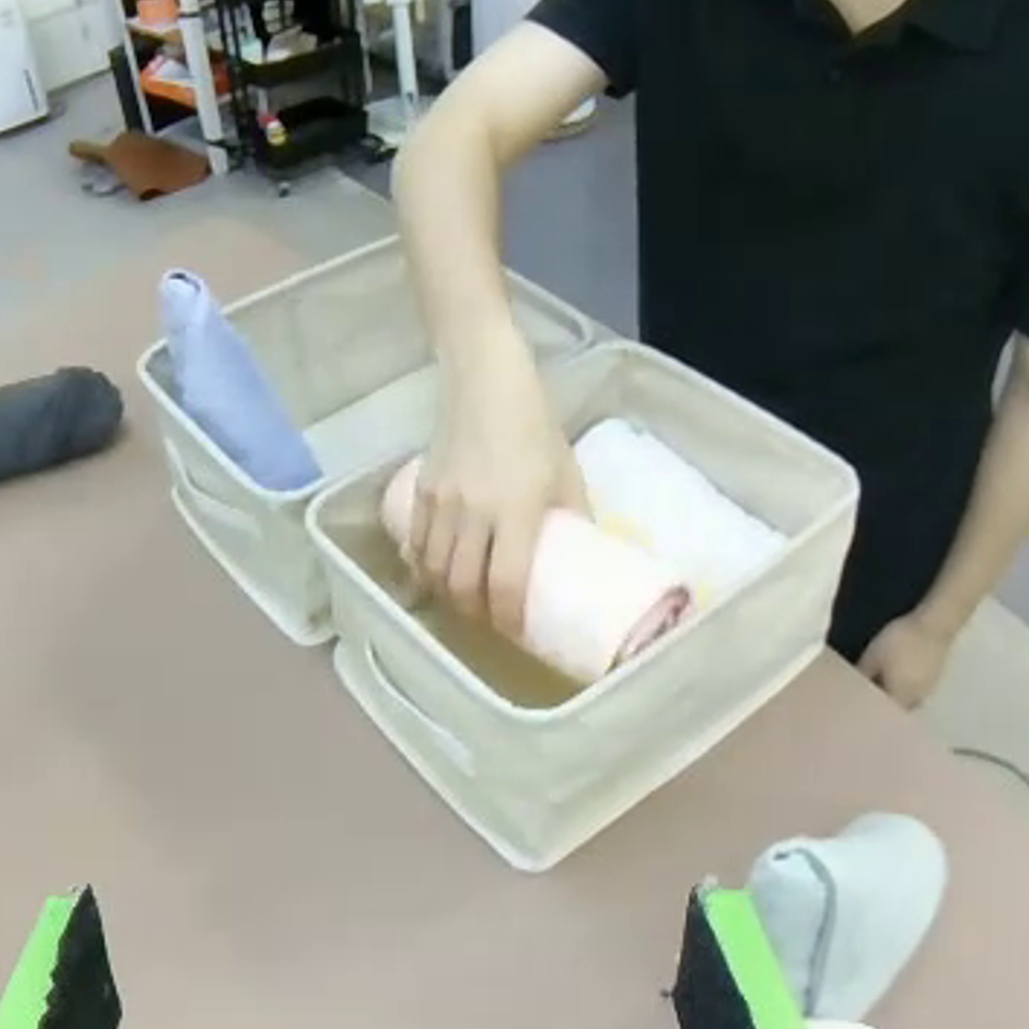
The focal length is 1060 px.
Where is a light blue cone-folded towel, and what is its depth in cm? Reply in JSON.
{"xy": [236, 382], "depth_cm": 72.0}
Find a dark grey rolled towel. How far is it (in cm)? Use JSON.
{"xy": [4, 434], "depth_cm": 85.7}
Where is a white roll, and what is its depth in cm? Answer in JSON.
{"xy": [681, 495], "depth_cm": 68.8}
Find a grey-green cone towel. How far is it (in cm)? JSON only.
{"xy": [847, 908], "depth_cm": 39.8}
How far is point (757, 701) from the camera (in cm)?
65.8
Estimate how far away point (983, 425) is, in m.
0.719
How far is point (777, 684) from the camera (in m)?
0.663
